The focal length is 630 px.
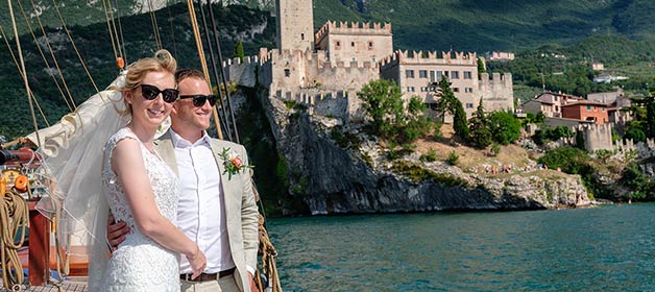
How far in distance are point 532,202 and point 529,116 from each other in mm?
16749

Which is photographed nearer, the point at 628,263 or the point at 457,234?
the point at 628,263

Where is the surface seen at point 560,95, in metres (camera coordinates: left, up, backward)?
(-27.81, 6.03, -75.69)

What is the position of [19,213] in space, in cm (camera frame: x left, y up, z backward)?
(272, -59, -560)

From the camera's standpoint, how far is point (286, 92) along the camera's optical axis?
55719mm

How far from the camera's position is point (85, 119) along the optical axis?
19.2 ft

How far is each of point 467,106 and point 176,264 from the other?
189 ft

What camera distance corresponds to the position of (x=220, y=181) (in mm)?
4113

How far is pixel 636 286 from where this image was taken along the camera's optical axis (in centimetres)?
1619

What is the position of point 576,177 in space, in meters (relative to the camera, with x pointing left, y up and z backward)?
(-19.62, -2.51, -50.03)

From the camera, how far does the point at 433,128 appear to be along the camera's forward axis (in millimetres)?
54531

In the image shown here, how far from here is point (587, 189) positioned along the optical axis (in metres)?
53.0

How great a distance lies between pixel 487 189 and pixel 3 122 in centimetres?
4187

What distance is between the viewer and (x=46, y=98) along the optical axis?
228 feet

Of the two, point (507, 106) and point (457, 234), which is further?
point (507, 106)

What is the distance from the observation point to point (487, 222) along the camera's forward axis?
36.1m

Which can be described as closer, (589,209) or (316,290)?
(316,290)

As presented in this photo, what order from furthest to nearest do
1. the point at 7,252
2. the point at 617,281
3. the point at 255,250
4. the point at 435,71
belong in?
1. the point at 435,71
2. the point at 617,281
3. the point at 7,252
4. the point at 255,250

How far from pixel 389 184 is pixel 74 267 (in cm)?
4481

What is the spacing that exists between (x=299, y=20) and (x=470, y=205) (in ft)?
90.1

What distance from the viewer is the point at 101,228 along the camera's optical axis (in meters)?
3.70

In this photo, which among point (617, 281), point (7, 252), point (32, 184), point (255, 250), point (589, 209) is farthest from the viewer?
point (589, 209)

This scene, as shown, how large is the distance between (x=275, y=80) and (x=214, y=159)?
52579 mm
